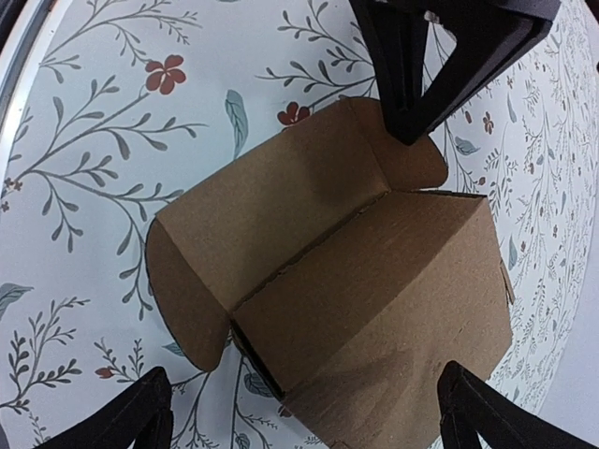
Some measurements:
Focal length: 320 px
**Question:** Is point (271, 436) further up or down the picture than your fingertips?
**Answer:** Point (271, 436) is further down in the picture.

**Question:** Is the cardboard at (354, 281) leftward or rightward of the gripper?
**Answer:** My answer: right.

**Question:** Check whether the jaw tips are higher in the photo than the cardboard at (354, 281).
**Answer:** No.

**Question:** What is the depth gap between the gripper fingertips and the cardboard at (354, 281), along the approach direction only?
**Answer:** 3.3cm ahead.

